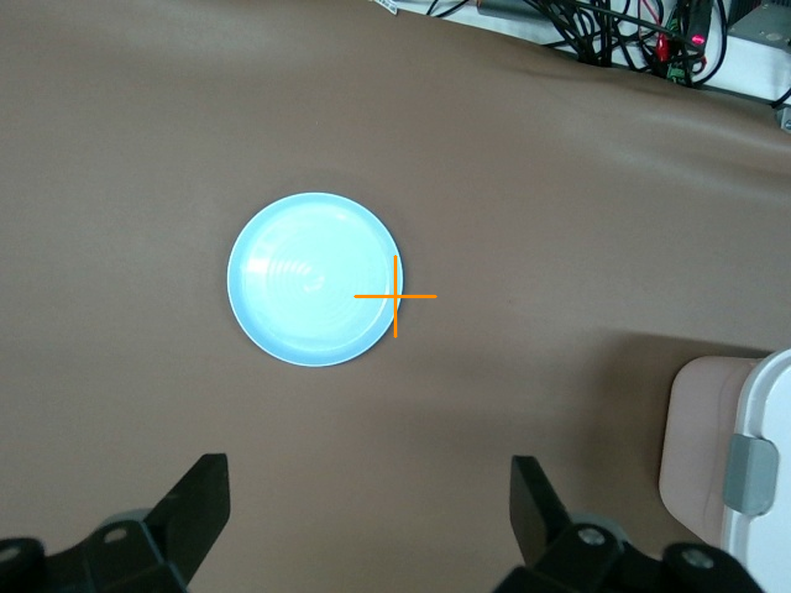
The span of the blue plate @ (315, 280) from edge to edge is 18.6 centimetres.
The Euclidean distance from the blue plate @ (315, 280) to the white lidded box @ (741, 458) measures 43.3 centimetres.
